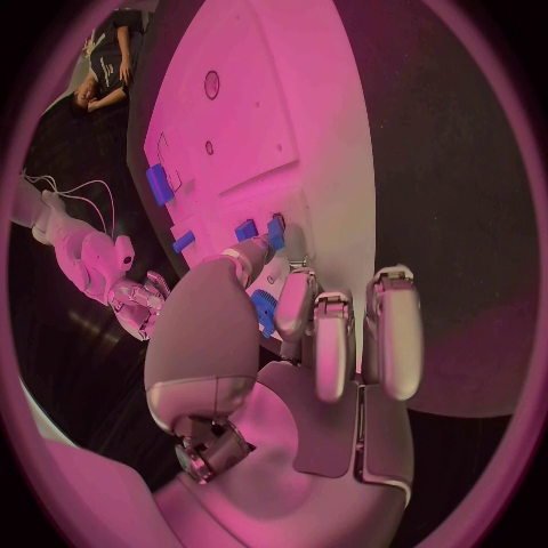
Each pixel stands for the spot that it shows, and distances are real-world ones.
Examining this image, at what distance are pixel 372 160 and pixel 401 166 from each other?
2.0cm

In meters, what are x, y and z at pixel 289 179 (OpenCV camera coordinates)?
(0.011, -0.064, 0.120)

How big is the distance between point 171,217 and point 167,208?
0.034 m

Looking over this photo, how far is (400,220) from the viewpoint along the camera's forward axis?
0.290 ft

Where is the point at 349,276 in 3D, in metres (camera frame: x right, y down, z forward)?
(0.068, 0.001, 0.135)

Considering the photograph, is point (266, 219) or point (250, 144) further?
point (266, 219)

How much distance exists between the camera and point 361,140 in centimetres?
7.8

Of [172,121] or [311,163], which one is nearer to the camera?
[311,163]

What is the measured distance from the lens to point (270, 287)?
8.43 inches

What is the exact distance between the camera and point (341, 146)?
0.087 m

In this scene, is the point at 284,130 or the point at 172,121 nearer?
the point at 284,130

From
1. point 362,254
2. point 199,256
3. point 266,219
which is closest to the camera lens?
point 362,254

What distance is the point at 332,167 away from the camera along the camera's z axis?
0.320 feet

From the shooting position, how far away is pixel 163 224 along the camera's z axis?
1.166ft

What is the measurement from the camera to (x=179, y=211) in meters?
0.253

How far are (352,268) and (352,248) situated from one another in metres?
0.017

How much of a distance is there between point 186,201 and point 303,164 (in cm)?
20.7

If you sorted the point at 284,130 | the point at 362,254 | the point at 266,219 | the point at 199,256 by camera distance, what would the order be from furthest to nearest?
the point at 199,256 → the point at 266,219 → the point at 362,254 → the point at 284,130

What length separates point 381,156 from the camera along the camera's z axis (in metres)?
0.076

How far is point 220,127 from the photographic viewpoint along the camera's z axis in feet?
0.382

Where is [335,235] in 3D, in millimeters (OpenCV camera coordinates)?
(50, -27, 124)

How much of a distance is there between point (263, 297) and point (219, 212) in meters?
0.109

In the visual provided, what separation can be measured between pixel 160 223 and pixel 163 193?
21.2 centimetres
